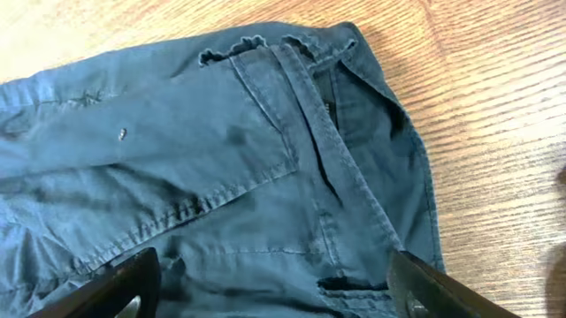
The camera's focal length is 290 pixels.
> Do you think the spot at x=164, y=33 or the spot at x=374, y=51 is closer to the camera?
the spot at x=374, y=51
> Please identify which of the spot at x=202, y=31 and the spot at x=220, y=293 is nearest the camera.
the spot at x=220, y=293
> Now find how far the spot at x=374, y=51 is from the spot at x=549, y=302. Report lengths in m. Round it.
0.14 m
